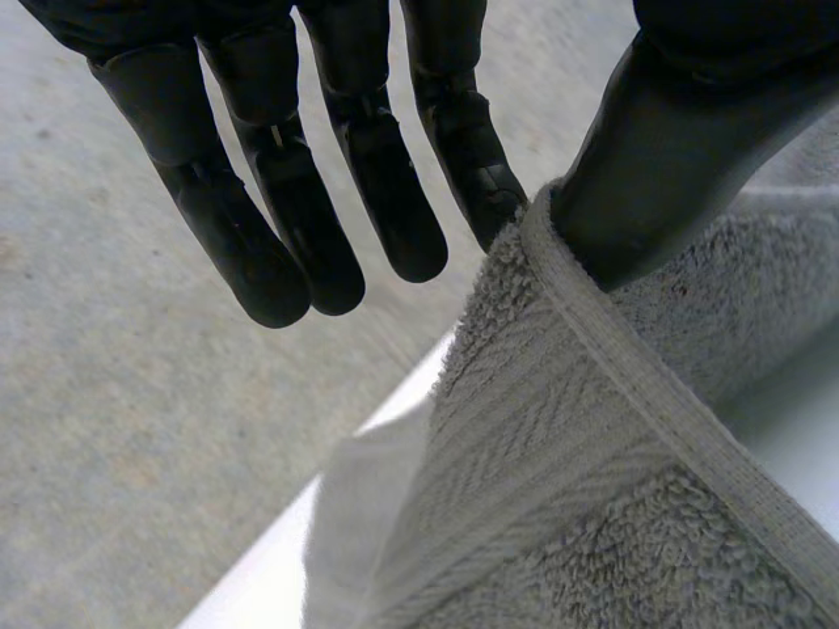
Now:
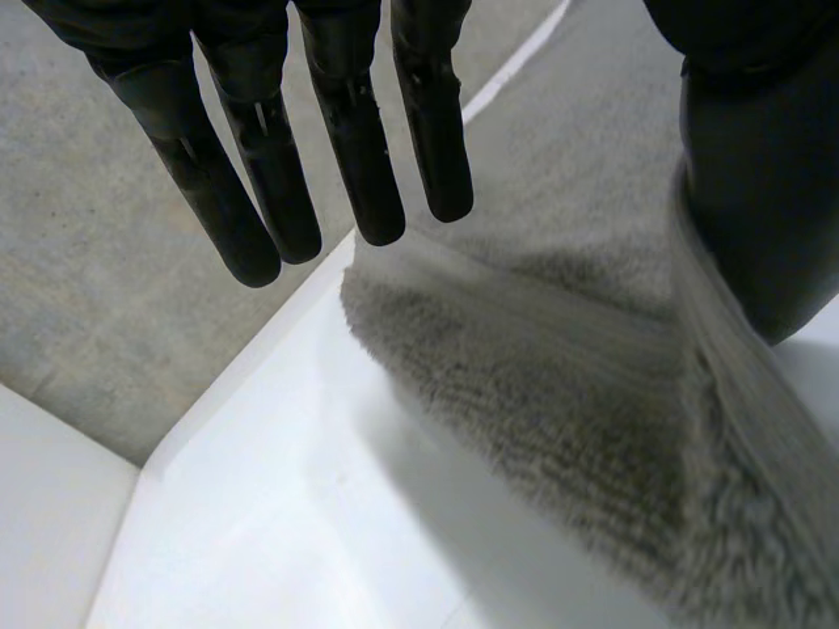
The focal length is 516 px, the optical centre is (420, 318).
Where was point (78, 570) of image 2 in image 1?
out of view
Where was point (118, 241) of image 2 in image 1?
[57, 502]
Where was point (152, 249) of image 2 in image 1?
[94, 509]
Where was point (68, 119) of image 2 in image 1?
[31, 376]
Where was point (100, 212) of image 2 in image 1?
[43, 470]
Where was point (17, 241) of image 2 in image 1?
out of view
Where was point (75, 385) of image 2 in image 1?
out of view
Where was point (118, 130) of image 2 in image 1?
[81, 384]
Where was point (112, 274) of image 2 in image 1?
[40, 540]
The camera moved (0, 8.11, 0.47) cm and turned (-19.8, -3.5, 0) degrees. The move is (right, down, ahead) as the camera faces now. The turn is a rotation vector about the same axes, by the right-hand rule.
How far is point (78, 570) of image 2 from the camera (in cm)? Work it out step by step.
In image 1: out of view, so can't triangulate
Depth ≈ 41.4 cm
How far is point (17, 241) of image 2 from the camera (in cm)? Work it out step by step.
In image 1: out of view, so can't triangulate
Depth ≈ 52.9 cm
